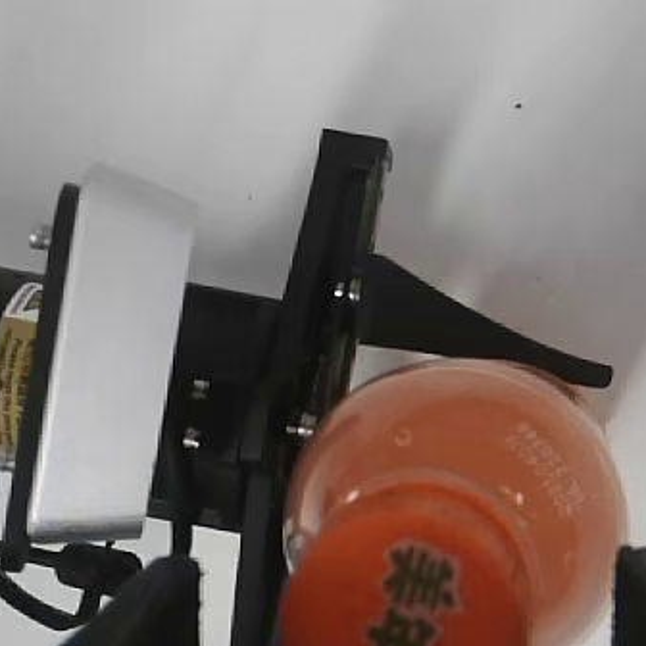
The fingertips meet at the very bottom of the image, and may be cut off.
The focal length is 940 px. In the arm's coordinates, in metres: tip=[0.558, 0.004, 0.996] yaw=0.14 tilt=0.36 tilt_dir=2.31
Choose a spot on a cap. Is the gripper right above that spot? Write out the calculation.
Cap: at (406, 641)
Spot straight below the gripper: (409, 623)
Error right in the image ≈ 0.002 m
Error up in the image ≈ 0.003 m
Image right, in the arm's axes = (cos(yaw), sin(yaw)) = (cos(0.14), sin(0.14)) = (0.990, 0.140)
Image up, in the arm's axes = (-sin(yaw), cos(yaw)) = (-0.140, 0.990)
Move = error right × image right + error up × image up = 0.002 × (0.990, 0.140) + 0.003 × (-0.140, 0.990) = (0.002, 0.003) m
New position = tip + move = (0.558, 0.004) + (0.002, 0.003) = (0.560, 0.007) m
Length of the move = √(0.002² + 0.003²) = 0.004 m
Lined up (within 0.02 m)? 0.004 < 0.02, so yes
